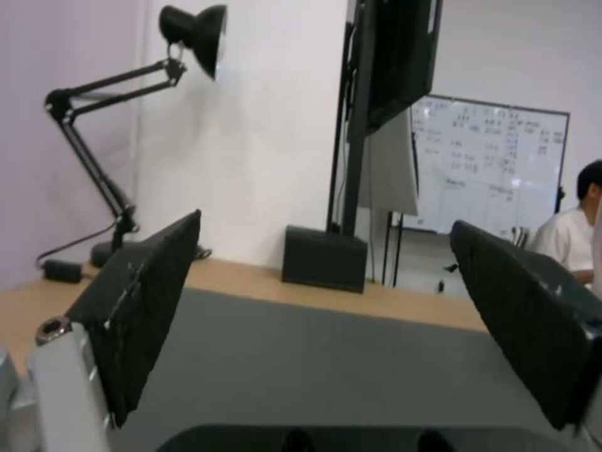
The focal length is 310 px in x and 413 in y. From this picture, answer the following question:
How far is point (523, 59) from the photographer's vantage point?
276.7cm

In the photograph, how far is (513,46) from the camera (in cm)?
275.6

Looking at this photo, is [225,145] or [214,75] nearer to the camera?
[214,75]

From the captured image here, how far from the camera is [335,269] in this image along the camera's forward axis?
2.343 feet

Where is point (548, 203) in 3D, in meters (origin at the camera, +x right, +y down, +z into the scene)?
(2.324, -0.158, 2.832)

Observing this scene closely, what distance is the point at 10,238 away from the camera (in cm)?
76.0

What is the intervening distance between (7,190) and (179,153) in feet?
1.381

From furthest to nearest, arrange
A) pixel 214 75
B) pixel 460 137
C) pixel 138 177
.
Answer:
pixel 460 137 > pixel 138 177 > pixel 214 75

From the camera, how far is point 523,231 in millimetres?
1996

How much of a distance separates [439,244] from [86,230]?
2.866 m

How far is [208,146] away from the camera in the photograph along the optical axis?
805mm

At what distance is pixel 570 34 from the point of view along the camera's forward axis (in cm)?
276.8

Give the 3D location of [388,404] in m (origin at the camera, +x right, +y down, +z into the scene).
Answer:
(0.098, 0.149, 0.337)

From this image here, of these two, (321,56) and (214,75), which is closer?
(214,75)

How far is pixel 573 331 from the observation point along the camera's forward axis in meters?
0.071

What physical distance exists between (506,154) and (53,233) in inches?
128.42

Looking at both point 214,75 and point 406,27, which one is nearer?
point 214,75

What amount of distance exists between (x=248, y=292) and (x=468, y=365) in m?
0.396

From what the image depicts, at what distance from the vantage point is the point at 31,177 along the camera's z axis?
2.484ft

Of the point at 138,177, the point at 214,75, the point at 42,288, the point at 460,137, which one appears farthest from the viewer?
the point at 460,137

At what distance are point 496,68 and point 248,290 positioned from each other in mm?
3091

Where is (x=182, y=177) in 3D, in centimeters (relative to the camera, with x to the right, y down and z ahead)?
(-31.5, -9.7, 80.6)

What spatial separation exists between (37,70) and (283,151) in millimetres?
621
